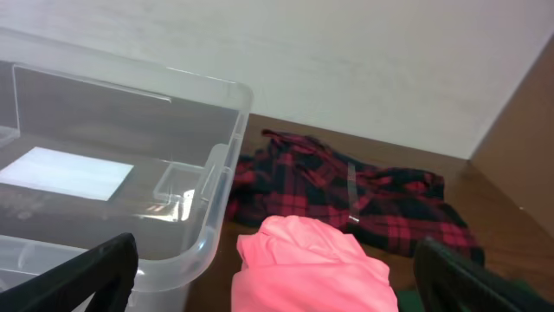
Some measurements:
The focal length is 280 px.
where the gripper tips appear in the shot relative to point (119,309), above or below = above
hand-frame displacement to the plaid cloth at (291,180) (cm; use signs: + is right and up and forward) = 2.0, -11.0, 24.5
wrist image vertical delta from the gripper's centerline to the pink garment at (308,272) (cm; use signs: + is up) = -12.6
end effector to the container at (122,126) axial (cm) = 28.0
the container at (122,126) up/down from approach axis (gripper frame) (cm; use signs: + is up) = -4.9
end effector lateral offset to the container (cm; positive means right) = -20.4
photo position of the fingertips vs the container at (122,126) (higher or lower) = lower
